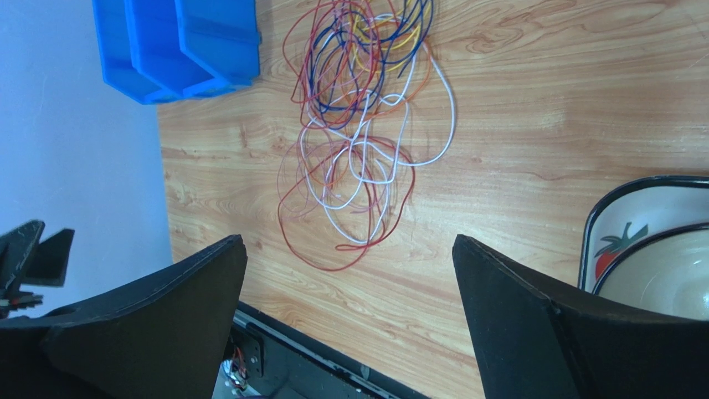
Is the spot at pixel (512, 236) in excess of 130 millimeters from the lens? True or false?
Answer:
true
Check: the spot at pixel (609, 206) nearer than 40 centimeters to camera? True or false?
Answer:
true
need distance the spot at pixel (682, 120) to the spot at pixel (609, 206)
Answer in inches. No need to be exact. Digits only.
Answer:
3
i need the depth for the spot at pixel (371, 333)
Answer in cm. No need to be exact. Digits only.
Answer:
43
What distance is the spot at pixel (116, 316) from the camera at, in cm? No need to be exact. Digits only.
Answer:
7
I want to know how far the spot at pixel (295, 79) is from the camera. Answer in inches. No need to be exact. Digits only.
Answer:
18
